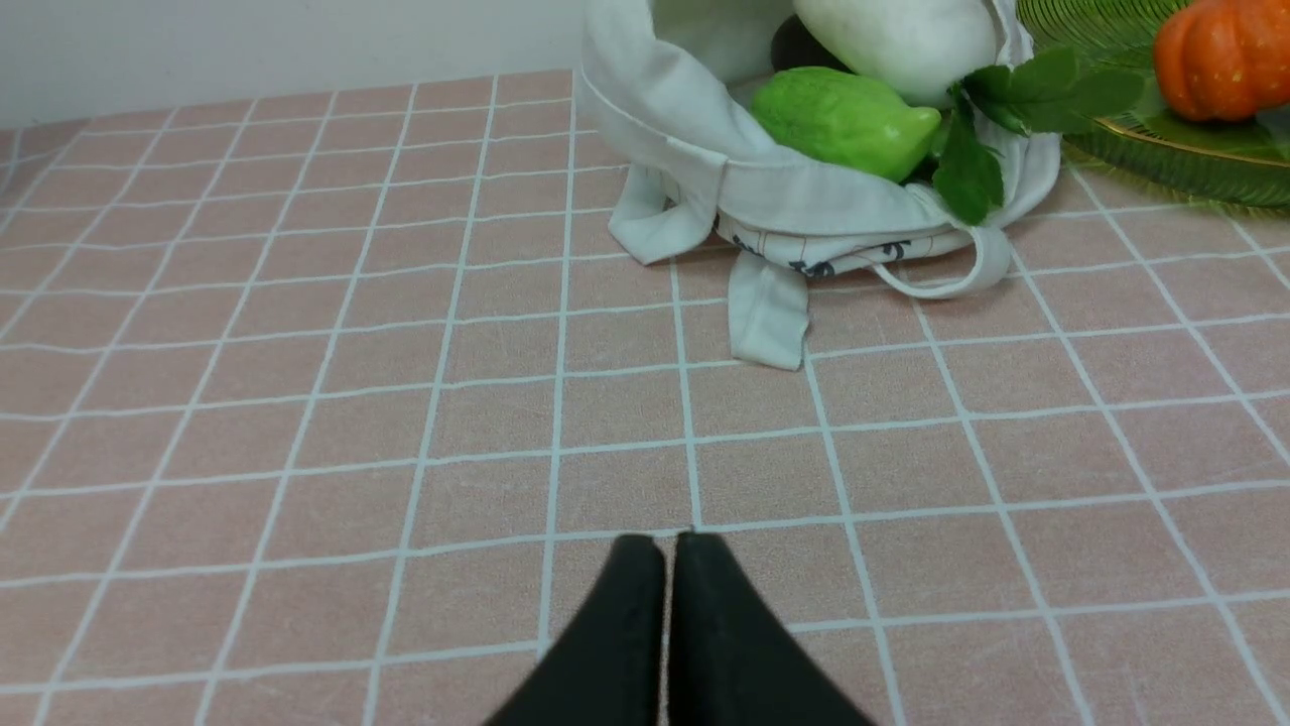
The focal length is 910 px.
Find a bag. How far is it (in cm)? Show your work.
Pixel: (821, 220)
Opposite edges: (575, 82), (980, 290)
Size in the image = sqrt((980 - 575)**2 + (290 - 82)**2) = 455 px
Physical size ~ 17.7 cm
Distance = focal length * physical size / size in the image = 910 * 17.7 / 455 = 35.4 cm
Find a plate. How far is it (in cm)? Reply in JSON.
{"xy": [1220, 162], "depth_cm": 36.0}
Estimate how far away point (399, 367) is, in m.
0.360
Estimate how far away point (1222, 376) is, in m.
0.324
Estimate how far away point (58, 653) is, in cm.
27.4
